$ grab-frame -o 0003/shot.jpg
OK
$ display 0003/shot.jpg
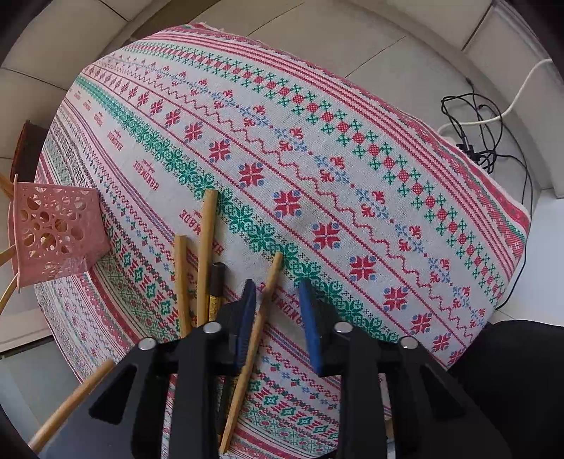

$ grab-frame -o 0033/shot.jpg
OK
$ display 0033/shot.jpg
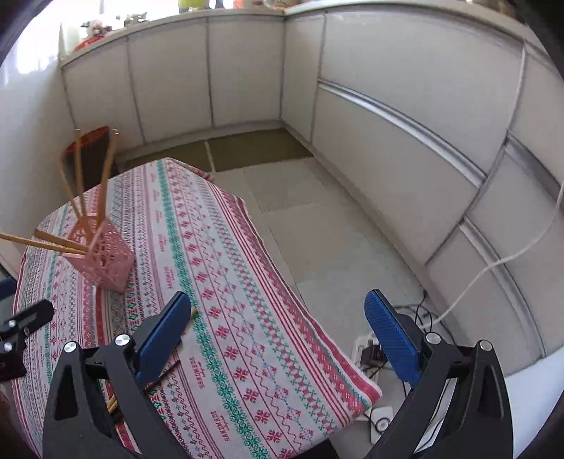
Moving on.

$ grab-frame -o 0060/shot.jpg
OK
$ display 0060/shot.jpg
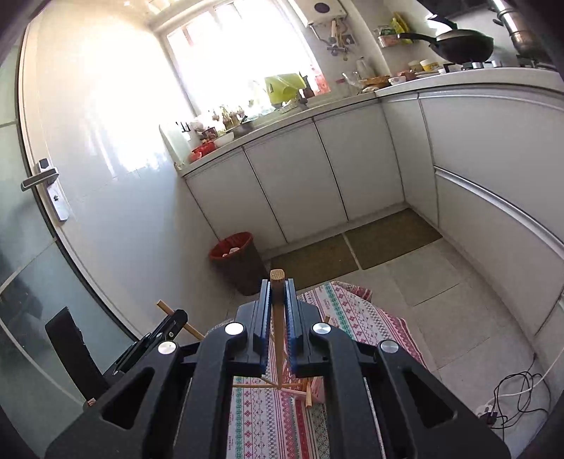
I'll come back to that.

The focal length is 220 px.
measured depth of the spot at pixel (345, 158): 108.3 centimeters
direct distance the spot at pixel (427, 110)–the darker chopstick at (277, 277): 87.0 centimeters
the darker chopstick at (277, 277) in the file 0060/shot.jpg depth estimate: 11.8 centimeters
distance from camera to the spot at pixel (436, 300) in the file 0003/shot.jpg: 10.3 centimeters
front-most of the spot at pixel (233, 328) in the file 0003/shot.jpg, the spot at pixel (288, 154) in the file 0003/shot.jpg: the spot at pixel (233, 328) in the file 0003/shot.jpg
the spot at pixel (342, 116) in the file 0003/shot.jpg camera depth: 11.1 centimeters
